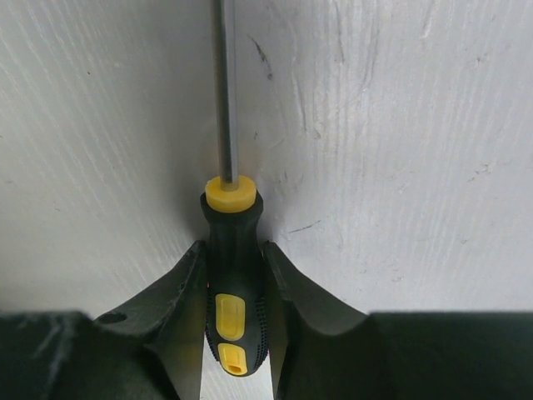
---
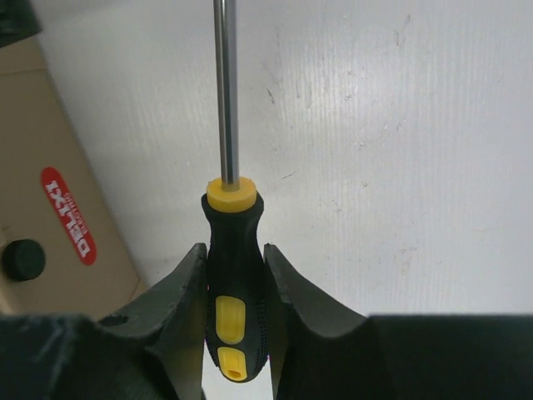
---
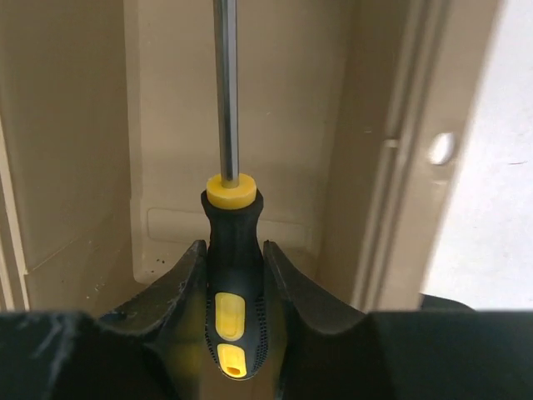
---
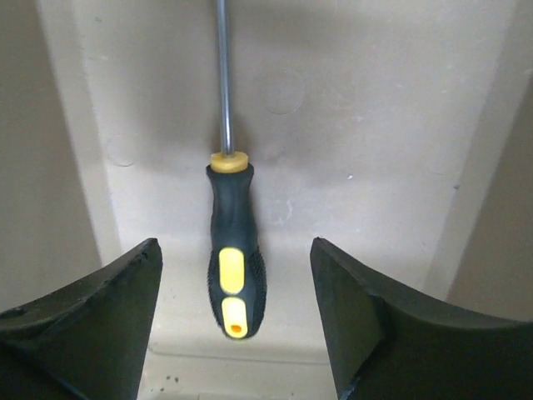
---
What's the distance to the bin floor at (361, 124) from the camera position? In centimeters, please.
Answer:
Approximately 16.0 cm
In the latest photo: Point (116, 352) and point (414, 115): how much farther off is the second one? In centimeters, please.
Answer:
Approximately 6.6 cm
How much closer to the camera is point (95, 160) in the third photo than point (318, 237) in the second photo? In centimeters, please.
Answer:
6.0 cm
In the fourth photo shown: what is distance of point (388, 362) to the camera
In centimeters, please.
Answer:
Approximately 7.6 cm
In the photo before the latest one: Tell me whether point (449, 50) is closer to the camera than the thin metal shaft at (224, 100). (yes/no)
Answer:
No
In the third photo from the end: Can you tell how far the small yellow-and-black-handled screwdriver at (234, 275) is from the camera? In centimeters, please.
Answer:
Approximately 12.8 cm
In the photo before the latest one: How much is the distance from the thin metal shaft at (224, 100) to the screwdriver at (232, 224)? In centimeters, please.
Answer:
Approximately 4.0 cm
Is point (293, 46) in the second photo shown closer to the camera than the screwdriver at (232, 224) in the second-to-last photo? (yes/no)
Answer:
No
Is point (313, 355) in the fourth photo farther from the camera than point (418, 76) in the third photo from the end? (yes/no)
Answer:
No
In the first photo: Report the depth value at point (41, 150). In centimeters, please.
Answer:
Approximately 11.6 cm
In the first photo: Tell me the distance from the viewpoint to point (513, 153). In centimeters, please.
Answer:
Approximately 12.5 cm
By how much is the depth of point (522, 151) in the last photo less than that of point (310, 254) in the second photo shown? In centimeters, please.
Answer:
19.5 cm
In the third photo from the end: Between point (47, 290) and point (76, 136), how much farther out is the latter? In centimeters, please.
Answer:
Approximately 8.1 cm
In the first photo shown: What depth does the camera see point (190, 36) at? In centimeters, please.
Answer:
Approximately 9.6 cm
